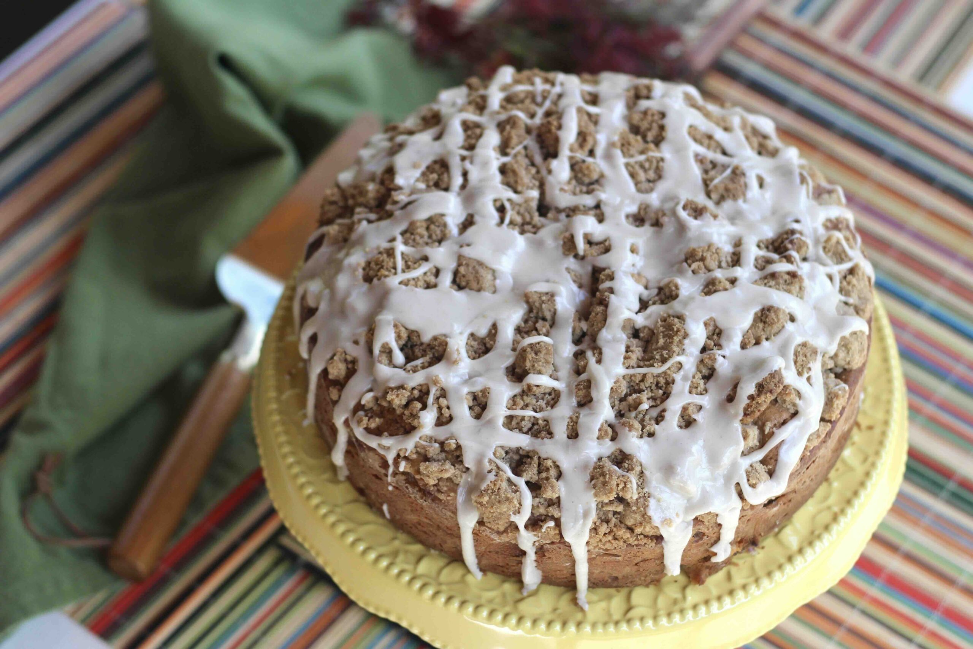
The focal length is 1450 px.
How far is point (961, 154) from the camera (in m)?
0.697
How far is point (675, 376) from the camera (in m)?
0.479
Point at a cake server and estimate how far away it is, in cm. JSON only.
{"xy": [236, 363], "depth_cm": 64.4}
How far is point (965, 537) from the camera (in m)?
0.603
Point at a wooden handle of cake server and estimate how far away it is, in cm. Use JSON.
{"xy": [178, 472], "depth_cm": 62.2}
